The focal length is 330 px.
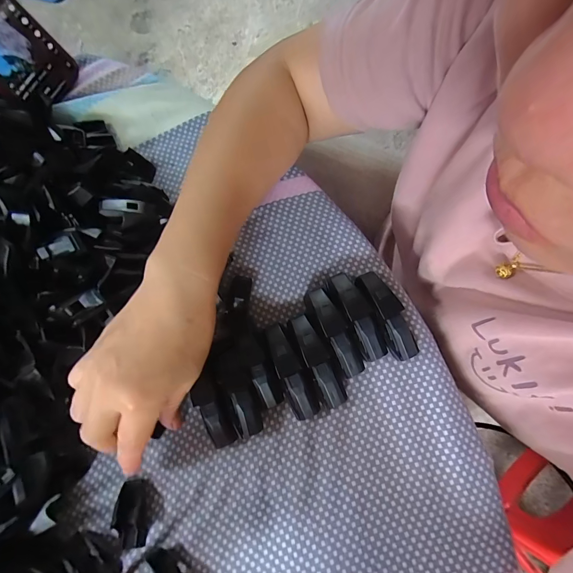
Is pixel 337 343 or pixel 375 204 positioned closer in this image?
pixel 337 343

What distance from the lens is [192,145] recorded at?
321 mm

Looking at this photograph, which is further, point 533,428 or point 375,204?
point 375,204

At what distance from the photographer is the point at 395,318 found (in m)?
0.24

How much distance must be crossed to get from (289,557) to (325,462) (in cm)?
6.5

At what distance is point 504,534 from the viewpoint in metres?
0.22

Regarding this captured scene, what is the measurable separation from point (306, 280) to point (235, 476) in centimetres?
15.9

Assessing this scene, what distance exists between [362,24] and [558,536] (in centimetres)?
99.6

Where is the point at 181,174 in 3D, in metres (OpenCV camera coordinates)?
(-0.100, -0.107, 0.313)

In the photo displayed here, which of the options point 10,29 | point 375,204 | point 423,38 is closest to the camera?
point 423,38

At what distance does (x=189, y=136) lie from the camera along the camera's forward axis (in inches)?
12.75

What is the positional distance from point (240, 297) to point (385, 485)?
177 millimetres

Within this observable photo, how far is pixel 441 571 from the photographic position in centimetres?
21.7

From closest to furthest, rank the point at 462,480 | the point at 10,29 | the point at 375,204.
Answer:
the point at 462,480 < the point at 10,29 < the point at 375,204

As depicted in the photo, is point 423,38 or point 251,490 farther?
point 251,490

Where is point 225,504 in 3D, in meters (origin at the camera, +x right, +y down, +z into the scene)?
(-0.043, 0.155, 0.234)

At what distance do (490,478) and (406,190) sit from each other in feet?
0.81

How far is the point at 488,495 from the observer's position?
22.8 centimetres

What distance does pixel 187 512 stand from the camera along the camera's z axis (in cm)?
23.3

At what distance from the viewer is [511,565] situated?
217 mm

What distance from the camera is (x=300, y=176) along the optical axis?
30.6 centimetres

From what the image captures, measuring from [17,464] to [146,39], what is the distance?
1.91m

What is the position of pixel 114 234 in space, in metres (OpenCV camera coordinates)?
(-0.139, -0.042, 0.263)
